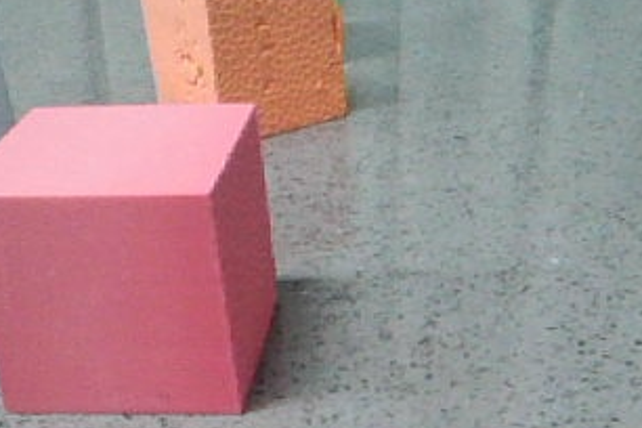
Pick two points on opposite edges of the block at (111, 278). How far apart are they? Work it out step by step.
Real size ≈ 8.3 cm
Opposite edges: (111, 105), (111, 412)
Apparent size = 412 - 105 = 307 px
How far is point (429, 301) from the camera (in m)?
0.302
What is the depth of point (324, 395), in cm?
26.5
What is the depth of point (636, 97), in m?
0.441
